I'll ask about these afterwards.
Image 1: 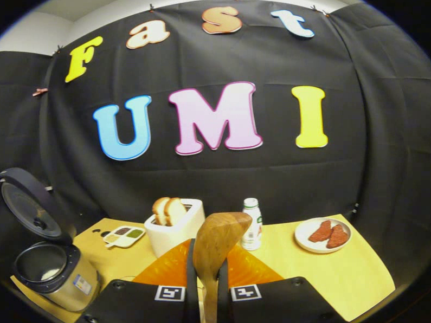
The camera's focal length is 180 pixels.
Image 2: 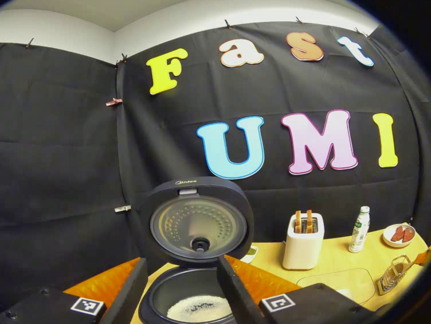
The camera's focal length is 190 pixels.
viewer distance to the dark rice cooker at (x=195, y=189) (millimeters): 317
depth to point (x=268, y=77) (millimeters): 817
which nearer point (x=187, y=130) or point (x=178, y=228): point (x=178, y=228)
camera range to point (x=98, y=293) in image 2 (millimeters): 62
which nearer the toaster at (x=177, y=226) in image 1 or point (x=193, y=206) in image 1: toaster at (x=177, y=226) in image 1
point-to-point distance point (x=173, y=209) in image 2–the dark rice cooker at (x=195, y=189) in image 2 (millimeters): 77
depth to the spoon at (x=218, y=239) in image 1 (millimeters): 86
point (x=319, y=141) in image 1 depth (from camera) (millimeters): 686
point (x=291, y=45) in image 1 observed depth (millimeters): 617
